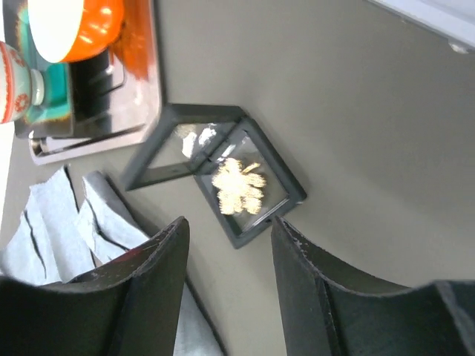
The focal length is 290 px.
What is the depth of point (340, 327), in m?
0.055
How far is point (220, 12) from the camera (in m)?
0.219
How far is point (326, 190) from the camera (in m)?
0.181
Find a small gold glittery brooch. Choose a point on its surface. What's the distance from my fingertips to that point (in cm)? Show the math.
Where the fingertips would meet: at (230, 220), depth ≈ 14.9 cm
Small gold glittery brooch: at (240, 194), depth ≈ 20.9 cm
Ahead = object depth - fingertip depth = 20.9 - 14.9 = 6.0 cm
Right of the fingertips ≈ 0.6 cm
Down from the fingertips ≈ -1.0 cm
Distance = sqrt(ahead^2 + right^2 + down^2) = sqrt(6.0^2 + 0.6^2 + (-1.0)^2) = 6.1 cm
